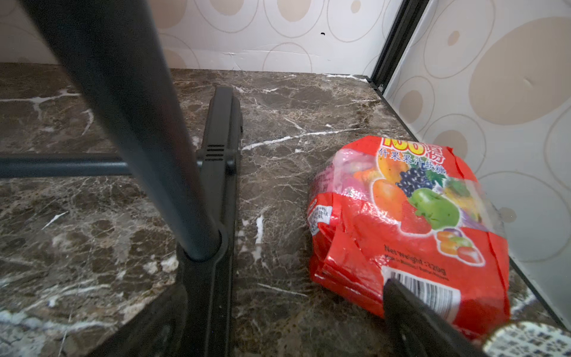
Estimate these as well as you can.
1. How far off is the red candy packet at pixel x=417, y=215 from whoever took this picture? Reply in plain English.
Roughly 15.7 centimetres.
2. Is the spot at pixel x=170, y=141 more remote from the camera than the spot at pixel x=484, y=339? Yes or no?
No.
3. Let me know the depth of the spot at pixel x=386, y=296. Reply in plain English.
About 9.1 centimetres.
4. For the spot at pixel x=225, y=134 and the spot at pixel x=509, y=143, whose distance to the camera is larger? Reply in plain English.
The spot at pixel x=509, y=143 sits farther back.
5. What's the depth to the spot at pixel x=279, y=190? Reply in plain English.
It's roughly 21.2 centimetres from the lens.
